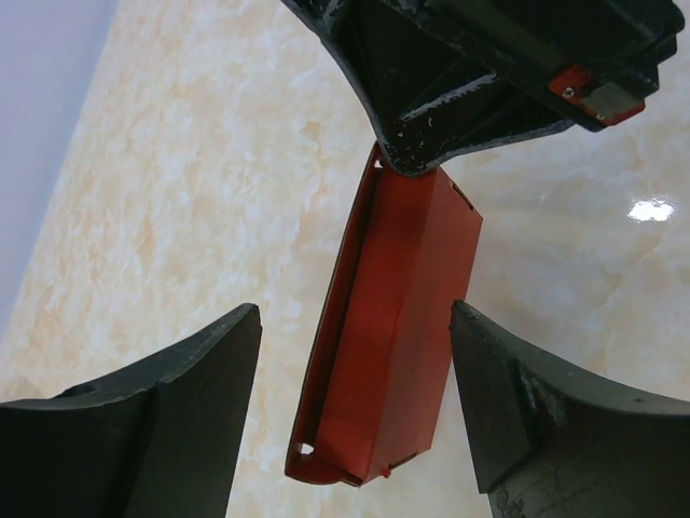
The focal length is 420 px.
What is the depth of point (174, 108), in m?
0.433
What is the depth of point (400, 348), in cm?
16.2
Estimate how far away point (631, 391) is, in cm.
7.2
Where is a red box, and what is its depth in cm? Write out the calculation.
Location: (380, 362)
Opposite edges: (351, 483), (422, 176)
Size in pixels = √((422 − 351)² + (483 − 176)²) = 315 px
Real size ≈ 11.8 cm
Distance from the camera = focal length × real size / size in pixels = 420 × 11.8 / 315 = 15.7 cm
